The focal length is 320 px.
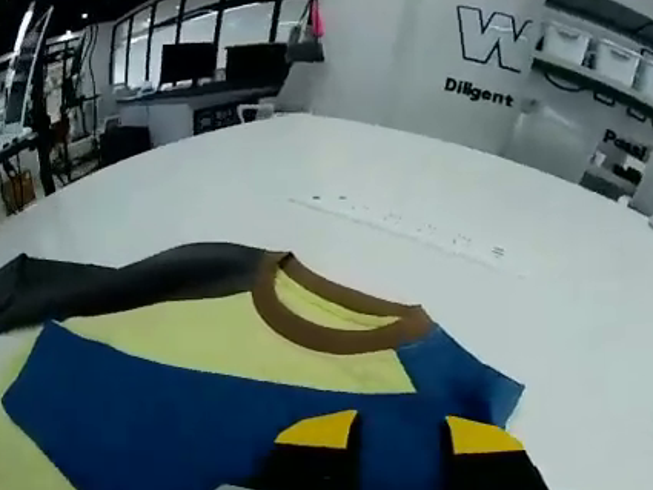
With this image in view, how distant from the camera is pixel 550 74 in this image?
67.49 inches

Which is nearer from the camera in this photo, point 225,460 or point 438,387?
point 225,460

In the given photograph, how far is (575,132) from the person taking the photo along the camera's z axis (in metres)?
1.275

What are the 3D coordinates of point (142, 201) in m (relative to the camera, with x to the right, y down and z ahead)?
(-0.260, -0.063, 0.399)

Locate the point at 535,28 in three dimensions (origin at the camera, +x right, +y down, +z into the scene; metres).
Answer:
(1.045, -1.243, 1.213)

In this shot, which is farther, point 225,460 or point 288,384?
point 288,384

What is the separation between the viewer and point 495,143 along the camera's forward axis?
2.167 m

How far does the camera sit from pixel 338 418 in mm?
98

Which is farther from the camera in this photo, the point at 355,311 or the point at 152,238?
the point at 152,238

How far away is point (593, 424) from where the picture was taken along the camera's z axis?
13.3 centimetres

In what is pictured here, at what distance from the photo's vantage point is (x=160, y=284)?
239 mm

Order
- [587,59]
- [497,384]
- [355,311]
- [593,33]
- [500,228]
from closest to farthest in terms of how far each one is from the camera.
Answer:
[497,384] → [355,311] → [500,228] → [587,59] → [593,33]

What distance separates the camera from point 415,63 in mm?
2215

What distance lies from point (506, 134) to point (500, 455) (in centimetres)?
256.3

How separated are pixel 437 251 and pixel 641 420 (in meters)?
0.253

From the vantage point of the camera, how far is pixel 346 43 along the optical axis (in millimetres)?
2234

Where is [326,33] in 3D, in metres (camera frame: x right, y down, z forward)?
(-0.092, -1.723, 2.249)

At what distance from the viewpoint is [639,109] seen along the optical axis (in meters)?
1.391

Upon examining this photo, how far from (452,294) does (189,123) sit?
7.000ft

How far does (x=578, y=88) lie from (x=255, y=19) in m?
3.546

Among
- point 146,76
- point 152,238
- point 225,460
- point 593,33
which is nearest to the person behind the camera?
point 225,460

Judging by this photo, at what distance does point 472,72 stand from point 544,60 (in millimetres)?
797

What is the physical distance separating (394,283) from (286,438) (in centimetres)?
20.0
